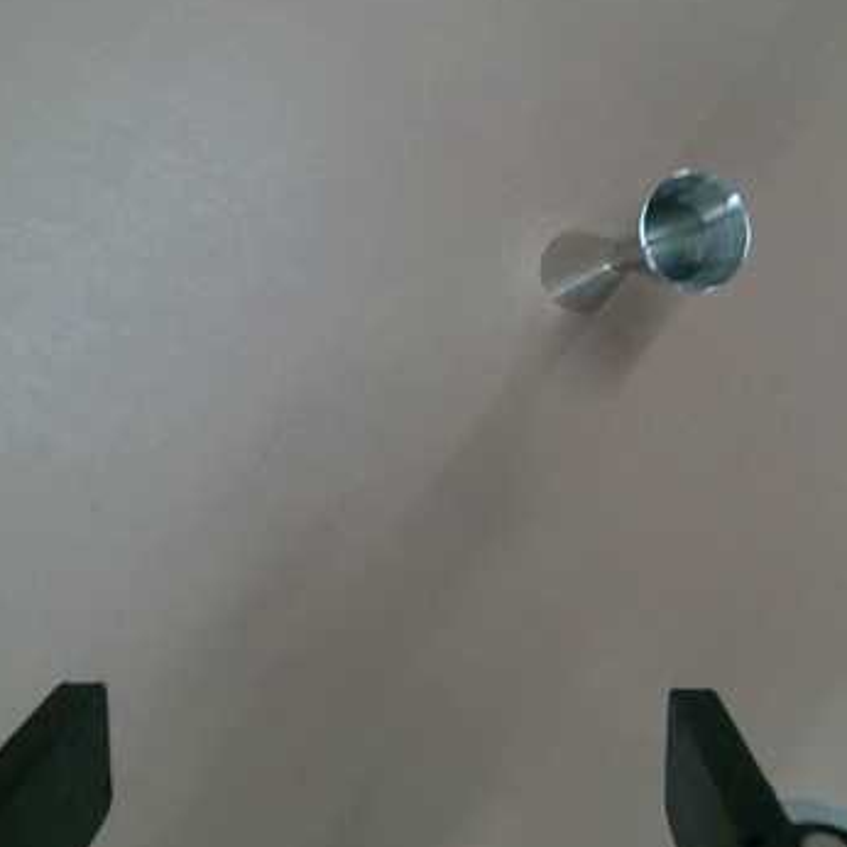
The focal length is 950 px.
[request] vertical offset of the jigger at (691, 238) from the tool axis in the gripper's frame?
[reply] Up: 8.6 centimeters.
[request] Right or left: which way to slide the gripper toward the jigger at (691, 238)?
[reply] Right!
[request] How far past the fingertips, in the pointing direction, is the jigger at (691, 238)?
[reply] About 25.0 centimeters.
